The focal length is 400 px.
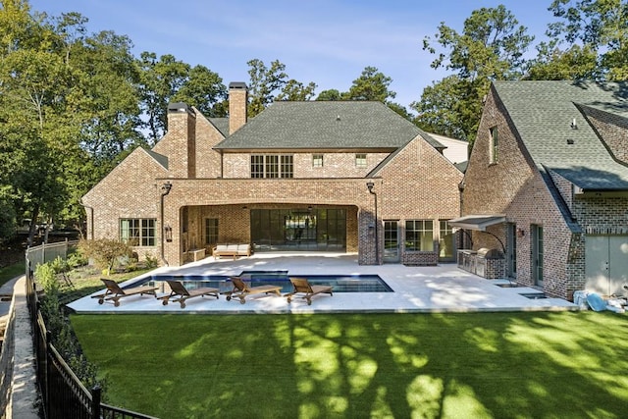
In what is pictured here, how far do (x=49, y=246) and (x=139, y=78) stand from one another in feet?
110

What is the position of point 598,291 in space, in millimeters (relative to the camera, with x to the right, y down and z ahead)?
(8503, 2467, 11898)

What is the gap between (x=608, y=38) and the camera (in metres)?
27.0

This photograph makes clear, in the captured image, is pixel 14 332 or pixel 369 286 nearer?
pixel 14 332

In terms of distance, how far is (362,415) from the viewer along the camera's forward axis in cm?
554

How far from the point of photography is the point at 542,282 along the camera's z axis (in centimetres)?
1354

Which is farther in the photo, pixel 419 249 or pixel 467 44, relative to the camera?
pixel 467 44

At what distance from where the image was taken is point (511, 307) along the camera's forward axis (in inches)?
432

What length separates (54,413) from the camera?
4500 millimetres

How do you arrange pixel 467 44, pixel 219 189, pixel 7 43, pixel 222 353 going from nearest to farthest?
pixel 222 353, pixel 219 189, pixel 7 43, pixel 467 44

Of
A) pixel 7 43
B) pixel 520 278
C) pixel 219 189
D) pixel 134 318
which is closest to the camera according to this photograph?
pixel 134 318

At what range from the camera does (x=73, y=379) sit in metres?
3.84

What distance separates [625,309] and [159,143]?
79.2 feet

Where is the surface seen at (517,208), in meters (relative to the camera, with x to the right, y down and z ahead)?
(7.54, -0.04, 14.73)

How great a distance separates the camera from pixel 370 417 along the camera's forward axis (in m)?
5.50

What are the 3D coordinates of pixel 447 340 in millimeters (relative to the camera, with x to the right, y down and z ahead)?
(2875, 2822, 8531)

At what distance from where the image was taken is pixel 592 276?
11953 millimetres

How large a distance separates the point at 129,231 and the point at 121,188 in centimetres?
230

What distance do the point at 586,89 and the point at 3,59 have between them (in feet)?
120

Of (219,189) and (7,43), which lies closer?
(219,189)

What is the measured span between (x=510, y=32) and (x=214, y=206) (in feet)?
117

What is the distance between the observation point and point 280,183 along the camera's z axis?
63.7 ft

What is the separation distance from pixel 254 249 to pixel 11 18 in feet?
91.6
